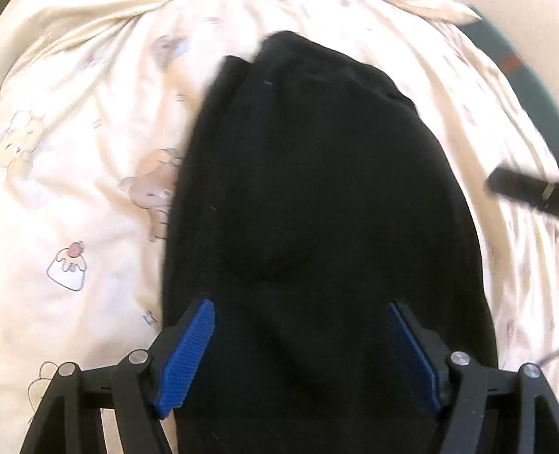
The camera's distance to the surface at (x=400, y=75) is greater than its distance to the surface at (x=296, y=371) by 21.7 cm.
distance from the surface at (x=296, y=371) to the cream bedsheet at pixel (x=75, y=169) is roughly 18.1 cm
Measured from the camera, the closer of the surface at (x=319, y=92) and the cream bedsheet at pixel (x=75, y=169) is the cream bedsheet at pixel (x=75, y=169).
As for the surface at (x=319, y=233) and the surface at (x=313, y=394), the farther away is the surface at (x=319, y=233).
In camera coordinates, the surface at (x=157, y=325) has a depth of 13.4 cm.
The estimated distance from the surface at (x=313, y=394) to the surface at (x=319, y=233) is 8.5 cm.
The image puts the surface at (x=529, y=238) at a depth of 31.2 cm.
